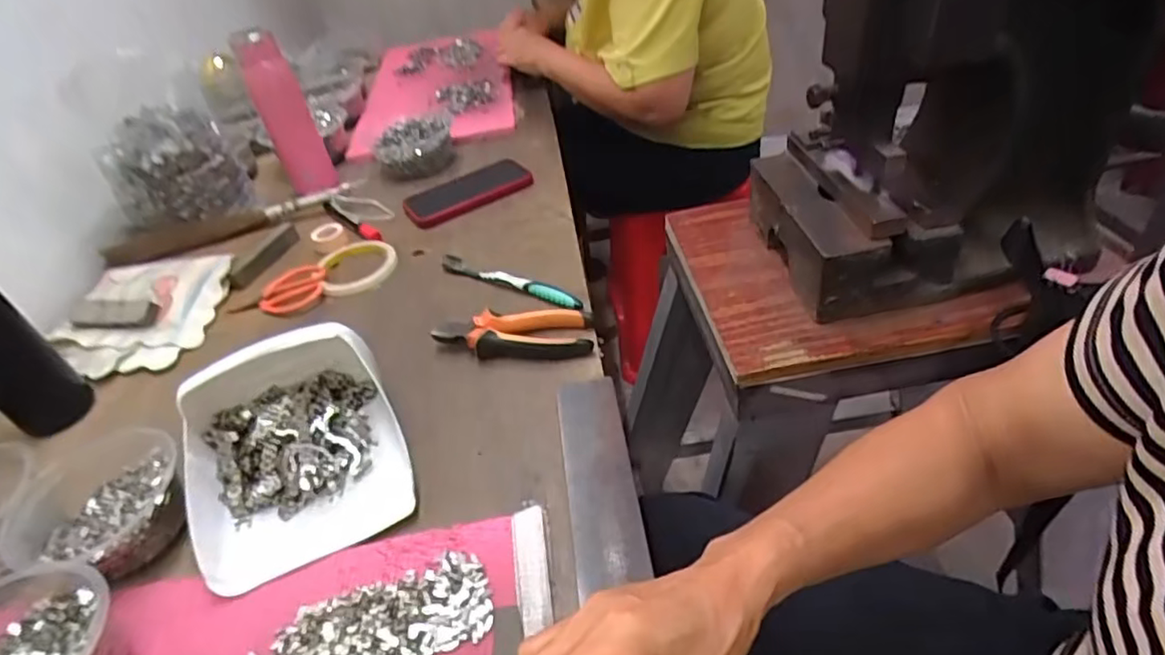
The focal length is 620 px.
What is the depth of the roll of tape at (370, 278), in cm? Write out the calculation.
Edges: (324, 282), (398, 263)
Real span parallel to the image plane ≈ 9.0 cm
Span in pixels = √((398 - 324)² + (282 - 263)²) = 76 px
Depth = focal length × real span / span in pixels = 620 × 9.0 / 76 = 73.4 cm
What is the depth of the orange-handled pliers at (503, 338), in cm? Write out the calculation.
Edges: (433, 338), (592, 339)
Real span parallel to the image plane ≈ 15.0 cm
Span in pixels = √((592 - 433)² + (339 - 338)²) = 159 px
Depth = focal length × real span / span in pixels = 620 × 15.0 / 159 = 58.5 cm
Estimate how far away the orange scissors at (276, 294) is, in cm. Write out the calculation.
Edges: (228, 310), (326, 278)
Real span parallel to the image plane ≈ 11.7 cm
Span in pixels = √((326 - 228)² + (310 - 278)²) = 103 px
Depth = focal length × real span / span in pixels = 620 × 11.7 / 103 = 70.4 cm
